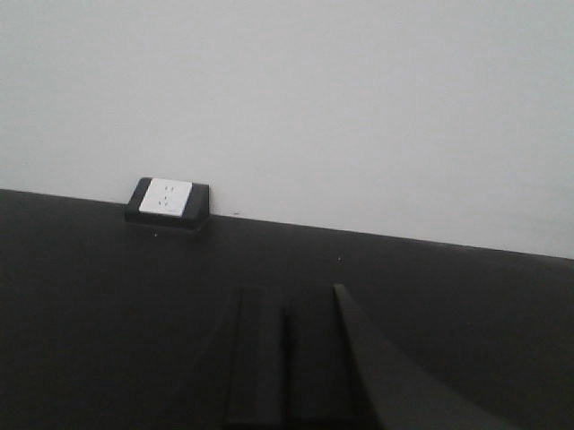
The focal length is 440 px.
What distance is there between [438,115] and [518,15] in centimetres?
19.5

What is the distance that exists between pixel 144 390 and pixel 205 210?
467 mm

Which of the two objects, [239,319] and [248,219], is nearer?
[239,319]

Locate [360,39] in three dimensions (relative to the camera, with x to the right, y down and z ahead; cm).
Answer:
(12.6, -27.8, 76.5)

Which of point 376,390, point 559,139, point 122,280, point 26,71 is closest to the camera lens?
point 376,390

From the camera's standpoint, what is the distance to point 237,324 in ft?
0.319

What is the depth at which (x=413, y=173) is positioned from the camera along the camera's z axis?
2.738ft

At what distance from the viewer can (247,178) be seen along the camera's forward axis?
88.2cm

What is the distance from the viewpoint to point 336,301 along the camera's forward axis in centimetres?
11.1

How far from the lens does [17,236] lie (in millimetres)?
758

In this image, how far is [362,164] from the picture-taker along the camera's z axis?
2.760ft

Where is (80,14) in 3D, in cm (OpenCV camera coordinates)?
(-37.6, -33.9, 81.1)

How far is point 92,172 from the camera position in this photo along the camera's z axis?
91.8 centimetres

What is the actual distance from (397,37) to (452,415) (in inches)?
30.47

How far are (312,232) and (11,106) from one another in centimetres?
65.1

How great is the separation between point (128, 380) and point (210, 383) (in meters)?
0.448

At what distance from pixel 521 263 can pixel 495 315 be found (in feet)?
0.703

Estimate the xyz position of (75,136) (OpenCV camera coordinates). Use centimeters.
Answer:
(-42.4, -12.9, 89.5)

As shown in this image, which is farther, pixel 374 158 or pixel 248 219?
pixel 248 219

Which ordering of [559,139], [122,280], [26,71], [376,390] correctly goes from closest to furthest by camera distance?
[376,390] < [122,280] < [559,139] < [26,71]

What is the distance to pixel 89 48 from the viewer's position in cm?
82.9

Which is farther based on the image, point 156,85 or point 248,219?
point 248,219

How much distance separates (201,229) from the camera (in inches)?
33.30
